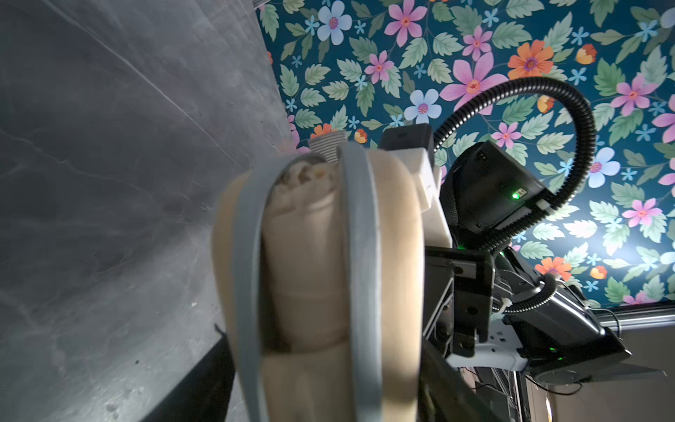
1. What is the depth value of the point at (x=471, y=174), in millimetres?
approximately 195 millimetres
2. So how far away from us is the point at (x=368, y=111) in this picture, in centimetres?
approximately 64 centimetres
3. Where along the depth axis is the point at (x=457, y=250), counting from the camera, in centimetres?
approximately 15 centimetres
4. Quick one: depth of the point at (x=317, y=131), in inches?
approximately 27 inches
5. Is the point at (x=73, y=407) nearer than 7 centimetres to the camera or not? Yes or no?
no
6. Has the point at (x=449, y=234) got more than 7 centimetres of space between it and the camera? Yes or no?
yes
